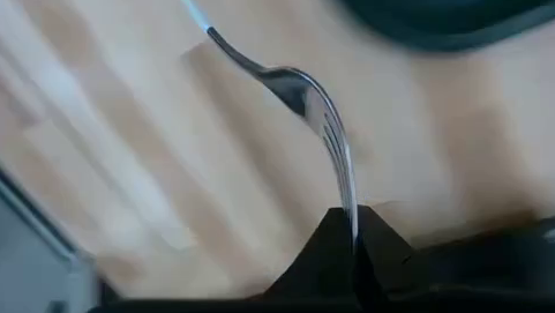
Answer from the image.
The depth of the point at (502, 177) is 23.3cm.
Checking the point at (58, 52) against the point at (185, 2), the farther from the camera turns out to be the point at (58, 52).
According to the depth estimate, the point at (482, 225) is 25.2cm from the camera.
